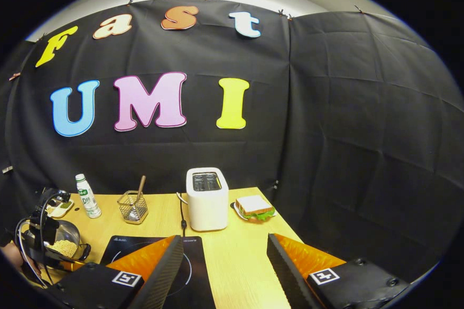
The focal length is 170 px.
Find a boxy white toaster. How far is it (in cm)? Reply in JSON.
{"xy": [205, 180], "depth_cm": 58.1}
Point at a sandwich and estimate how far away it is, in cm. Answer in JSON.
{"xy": [254, 209], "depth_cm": 56.3}
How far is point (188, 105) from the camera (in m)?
0.808
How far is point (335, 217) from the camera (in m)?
0.748
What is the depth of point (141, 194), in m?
0.578
